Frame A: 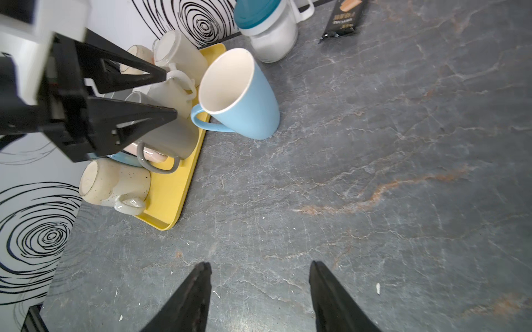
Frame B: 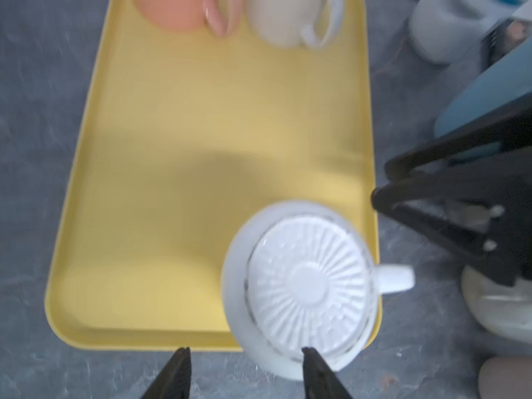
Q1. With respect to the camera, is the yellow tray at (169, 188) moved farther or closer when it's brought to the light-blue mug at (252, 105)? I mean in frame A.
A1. Closer.

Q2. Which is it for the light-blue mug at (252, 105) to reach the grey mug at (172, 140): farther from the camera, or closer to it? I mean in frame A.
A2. Farther.

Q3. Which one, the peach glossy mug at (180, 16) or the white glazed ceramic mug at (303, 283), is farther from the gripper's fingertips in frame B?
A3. The peach glossy mug.

